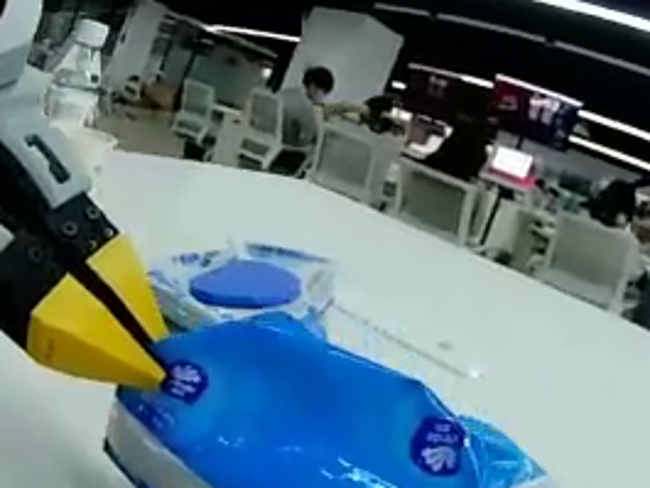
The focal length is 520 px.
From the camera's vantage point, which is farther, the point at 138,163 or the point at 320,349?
the point at 138,163

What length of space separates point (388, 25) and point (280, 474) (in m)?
5.625

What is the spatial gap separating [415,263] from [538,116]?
3298mm

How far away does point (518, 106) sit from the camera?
360.4cm

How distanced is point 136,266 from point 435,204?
8.468 ft

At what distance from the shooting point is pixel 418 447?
0.134 m

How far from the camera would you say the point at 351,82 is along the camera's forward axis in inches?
206.84

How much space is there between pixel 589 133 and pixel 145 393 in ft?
17.288

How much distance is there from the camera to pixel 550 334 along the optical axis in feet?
1.891

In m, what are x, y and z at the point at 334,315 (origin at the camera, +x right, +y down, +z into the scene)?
(0.008, 0.060, 0.444)

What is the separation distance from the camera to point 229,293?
0.373 m

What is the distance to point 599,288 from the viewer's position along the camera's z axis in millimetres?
2632

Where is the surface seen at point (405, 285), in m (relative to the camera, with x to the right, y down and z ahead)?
(0.096, 0.049, 0.609)

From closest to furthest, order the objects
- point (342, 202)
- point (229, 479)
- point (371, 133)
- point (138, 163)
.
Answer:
point (229, 479) < point (138, 163) < point (342, 202) < point (371, 133)

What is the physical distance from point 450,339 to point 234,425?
34.1cm

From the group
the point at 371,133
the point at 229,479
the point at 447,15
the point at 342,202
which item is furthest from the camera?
the point at 447,15

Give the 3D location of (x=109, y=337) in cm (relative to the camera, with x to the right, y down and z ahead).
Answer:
(-7.3, 2.8, 16.0)

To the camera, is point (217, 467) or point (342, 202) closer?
point (217, 467)

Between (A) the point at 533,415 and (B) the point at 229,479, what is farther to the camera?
(A) the point at 533,415

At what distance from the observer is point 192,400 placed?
0.166 m

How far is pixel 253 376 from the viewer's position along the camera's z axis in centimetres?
16.7

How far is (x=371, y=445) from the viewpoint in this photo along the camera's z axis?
0.460 ft

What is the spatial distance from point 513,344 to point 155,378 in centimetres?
42.5
